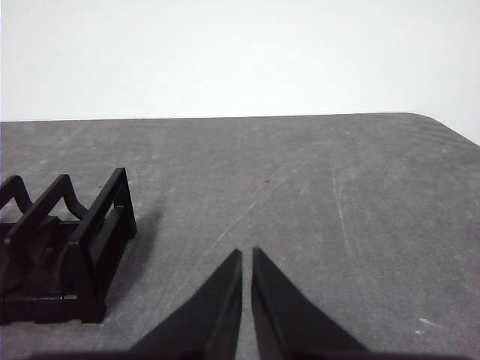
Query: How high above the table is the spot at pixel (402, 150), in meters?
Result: about 0.000 m
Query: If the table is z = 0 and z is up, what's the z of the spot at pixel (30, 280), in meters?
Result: about 0.038 m
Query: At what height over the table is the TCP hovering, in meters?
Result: about 0.140 m
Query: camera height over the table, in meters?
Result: about 0.224 m
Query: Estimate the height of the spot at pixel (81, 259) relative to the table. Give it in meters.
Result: about 0.063 m
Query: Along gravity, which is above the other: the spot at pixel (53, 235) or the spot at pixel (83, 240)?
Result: the spot at pixel (83, 240)
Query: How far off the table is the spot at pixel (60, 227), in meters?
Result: about 0.017 m
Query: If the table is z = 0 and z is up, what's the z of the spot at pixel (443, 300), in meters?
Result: about 0.000 m
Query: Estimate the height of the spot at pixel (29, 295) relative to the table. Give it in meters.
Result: about 0.023 m
